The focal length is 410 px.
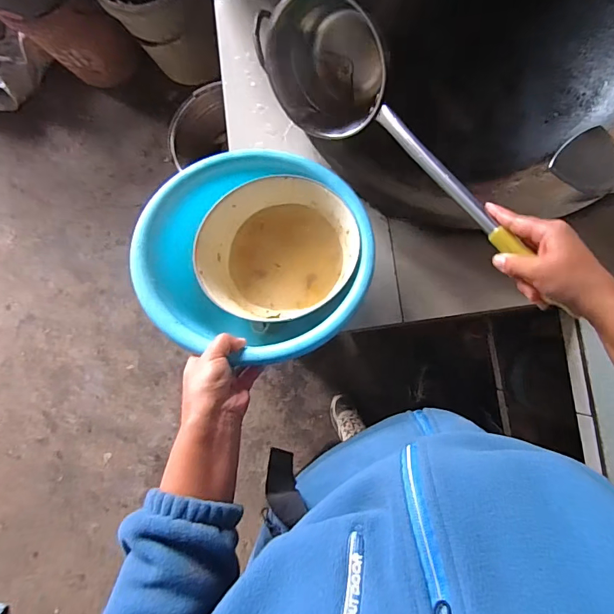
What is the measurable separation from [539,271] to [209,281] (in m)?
0.380

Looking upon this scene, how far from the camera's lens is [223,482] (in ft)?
1.334

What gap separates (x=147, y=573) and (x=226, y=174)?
43.4 cm

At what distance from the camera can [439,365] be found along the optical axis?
4.170ft

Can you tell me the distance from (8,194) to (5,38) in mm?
543

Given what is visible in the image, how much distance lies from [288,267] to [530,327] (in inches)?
28.69

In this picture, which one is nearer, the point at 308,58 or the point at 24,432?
the point at 308,58

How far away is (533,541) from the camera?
218 millimetres

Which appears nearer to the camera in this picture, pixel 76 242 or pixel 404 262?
pixel 404 262

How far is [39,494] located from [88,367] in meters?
0.433

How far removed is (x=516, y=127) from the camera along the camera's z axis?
2.190 feet

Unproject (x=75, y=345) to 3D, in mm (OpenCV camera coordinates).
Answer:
(-792, 128, 1611)

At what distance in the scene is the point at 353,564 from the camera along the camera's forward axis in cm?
26.0

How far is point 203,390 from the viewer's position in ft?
1.391

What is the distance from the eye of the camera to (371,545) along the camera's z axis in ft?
0.875

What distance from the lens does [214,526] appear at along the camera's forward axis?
0.382 m

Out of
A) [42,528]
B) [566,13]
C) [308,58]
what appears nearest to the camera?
[308,58]

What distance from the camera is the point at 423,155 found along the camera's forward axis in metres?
0.444

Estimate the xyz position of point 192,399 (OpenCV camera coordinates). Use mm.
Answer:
(-106, 88, 426)

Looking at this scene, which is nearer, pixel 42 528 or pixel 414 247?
pixel 414 247

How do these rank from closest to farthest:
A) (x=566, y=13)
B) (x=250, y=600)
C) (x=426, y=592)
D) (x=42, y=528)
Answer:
1. (x=426, y=592)
2. (x=250, y=600)
3. (x=566, y=13)
4. (x=42, y=528)

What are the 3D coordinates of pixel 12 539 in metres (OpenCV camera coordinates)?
(-0.931, 0.747, 1.544)

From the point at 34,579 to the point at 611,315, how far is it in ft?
6.086
